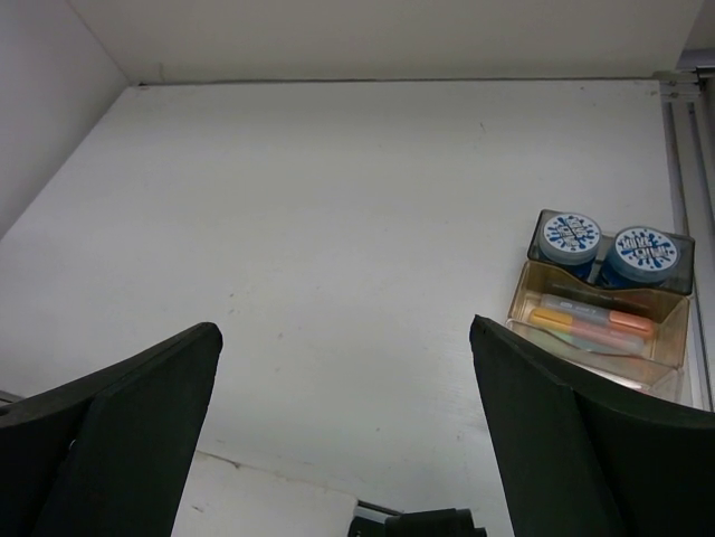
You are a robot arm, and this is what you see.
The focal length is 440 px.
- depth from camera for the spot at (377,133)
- roughly 30.0 inches
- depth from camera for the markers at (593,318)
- roughly 19.3 inches
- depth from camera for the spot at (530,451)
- roughly 3.9 inches
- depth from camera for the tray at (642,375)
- roughly 18.1 inches
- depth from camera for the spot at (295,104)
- roughly 33.6 inches
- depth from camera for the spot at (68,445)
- roughly 2.9 inches
